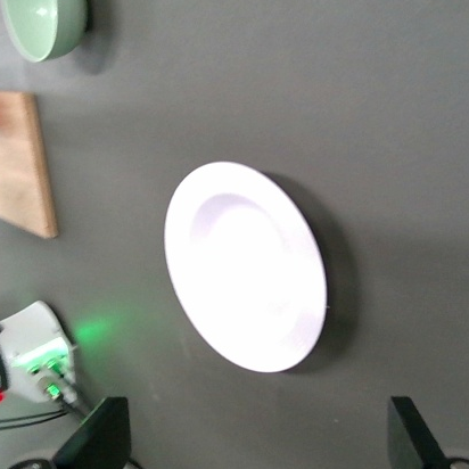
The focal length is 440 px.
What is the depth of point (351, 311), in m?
0.408
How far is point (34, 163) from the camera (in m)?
0.708
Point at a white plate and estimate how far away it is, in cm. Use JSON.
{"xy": [244, 265], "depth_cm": 46.1}
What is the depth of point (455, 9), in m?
0.289
